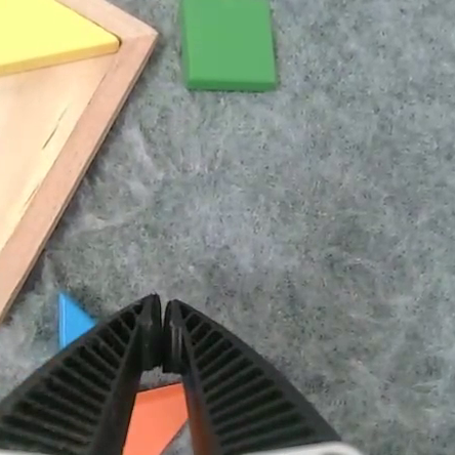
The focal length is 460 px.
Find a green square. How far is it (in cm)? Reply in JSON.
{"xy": [228, 41], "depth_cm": 18.0}
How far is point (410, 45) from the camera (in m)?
0.207
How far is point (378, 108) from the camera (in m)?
0.200
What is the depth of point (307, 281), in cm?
18.4
